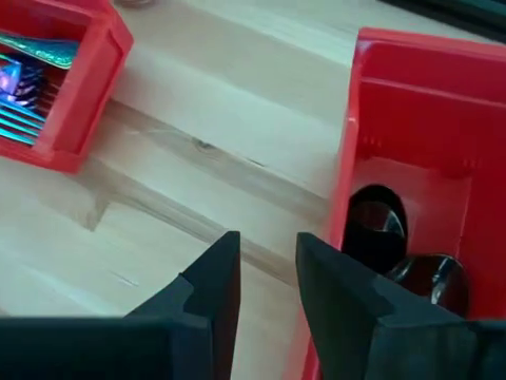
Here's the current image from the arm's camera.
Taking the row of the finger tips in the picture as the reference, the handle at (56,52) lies above it.
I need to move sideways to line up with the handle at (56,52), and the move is 13.5 centimetres to the left.
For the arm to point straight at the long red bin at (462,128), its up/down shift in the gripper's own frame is 2.7 centimetres up.
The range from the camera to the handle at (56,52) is 23.1 centimetres.
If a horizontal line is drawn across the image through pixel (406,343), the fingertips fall above it.
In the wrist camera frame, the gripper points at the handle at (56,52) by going up.
